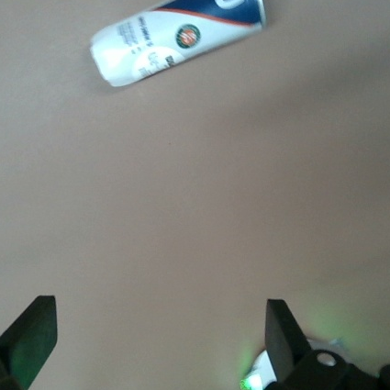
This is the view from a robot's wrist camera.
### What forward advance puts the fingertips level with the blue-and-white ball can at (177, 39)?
27.9 cm.

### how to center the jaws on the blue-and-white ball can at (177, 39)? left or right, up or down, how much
0.1 cm right / 21.2 cm up.

